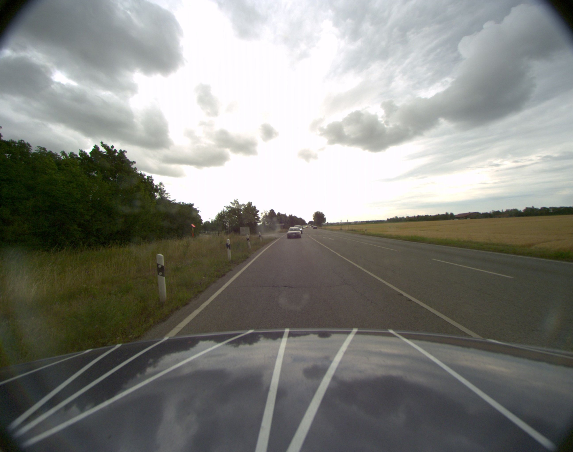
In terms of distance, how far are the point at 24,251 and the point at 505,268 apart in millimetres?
21554

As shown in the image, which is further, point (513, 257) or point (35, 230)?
point (35, 230)

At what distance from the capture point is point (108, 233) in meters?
14.1

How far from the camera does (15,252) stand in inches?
383

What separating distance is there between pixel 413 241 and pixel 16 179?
1032 inches

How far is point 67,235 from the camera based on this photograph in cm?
1214

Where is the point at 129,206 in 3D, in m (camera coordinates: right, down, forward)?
(-12.60, -1.70, 16.07)

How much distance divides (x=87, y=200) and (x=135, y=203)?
3.16 meters

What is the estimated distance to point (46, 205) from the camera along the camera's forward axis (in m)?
10.6

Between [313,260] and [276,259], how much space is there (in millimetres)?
1768

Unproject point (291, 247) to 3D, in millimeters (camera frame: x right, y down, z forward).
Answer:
(274, 1456, 15606)

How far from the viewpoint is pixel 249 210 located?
5430 centimetres

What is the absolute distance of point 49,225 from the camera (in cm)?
1145

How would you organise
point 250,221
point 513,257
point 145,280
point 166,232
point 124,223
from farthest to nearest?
point 250,221 → point 166,232 → point 124,223 → point 513,257 → point 145,280

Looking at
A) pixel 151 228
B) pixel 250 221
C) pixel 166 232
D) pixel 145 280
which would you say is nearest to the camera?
pixel 145 280

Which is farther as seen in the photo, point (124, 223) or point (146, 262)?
point (124, 223)

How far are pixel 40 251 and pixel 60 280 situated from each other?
768cm

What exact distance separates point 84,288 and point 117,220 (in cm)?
1208

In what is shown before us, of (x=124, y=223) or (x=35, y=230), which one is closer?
(x=35, y=230)

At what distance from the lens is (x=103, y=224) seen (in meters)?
14.2

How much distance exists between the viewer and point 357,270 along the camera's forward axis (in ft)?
23.7

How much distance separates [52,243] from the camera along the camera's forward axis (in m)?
11.4

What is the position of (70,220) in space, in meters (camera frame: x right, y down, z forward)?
(-13.56, -0.48, 12.55)
